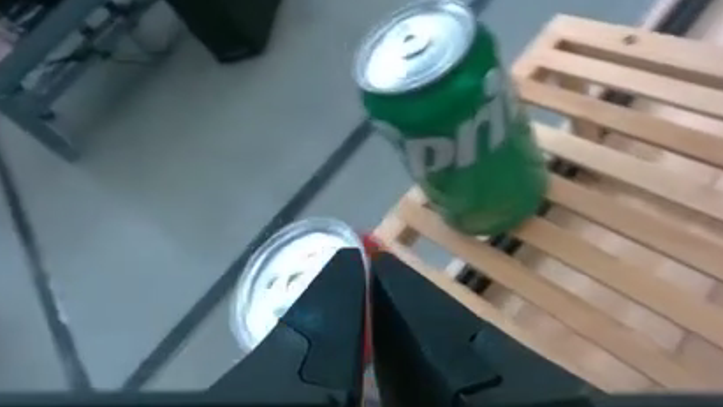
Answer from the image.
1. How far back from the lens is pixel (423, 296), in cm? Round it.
about 8 centimeters
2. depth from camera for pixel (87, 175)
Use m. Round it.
about 2.52 meters
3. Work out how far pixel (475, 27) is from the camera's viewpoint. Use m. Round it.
about 0.23 meters
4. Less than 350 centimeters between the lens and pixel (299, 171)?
yes
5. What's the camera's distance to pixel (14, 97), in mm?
about 2476 millimeters
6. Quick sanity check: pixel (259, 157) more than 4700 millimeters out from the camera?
no
